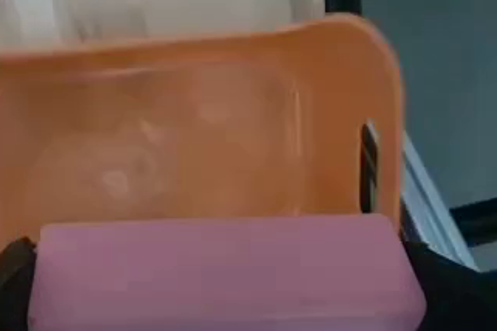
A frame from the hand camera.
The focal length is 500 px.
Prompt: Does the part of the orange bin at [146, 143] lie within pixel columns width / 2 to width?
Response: No

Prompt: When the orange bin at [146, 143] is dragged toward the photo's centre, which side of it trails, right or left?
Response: Left

